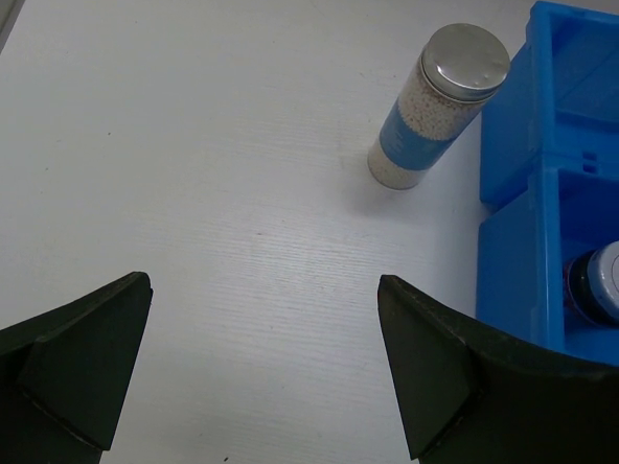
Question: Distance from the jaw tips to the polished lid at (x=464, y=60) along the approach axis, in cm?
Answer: 18.3 cm.

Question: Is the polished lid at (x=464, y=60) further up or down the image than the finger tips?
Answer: Up.

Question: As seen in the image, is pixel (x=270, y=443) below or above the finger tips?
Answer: Below.

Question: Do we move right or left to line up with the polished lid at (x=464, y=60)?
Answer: Right.

